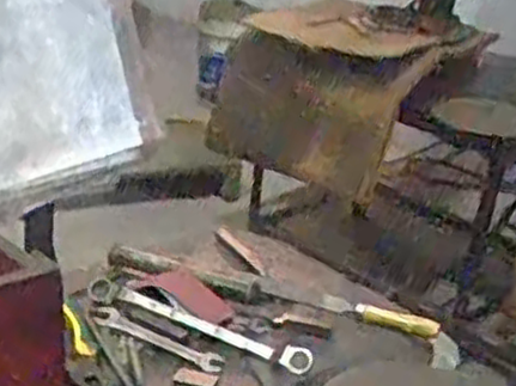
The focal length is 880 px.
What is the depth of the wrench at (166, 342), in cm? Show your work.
Edges: (92, 311), (222, 368)
True span across the view ~ 13.9 cm
Apparent span = sqrt((222 - 92)**2 + (368 - 311)**2) = 142 px
Distance from the camera = focal length * true span / apparent span = 880 * 13.9 / 142 = 86.1 cm
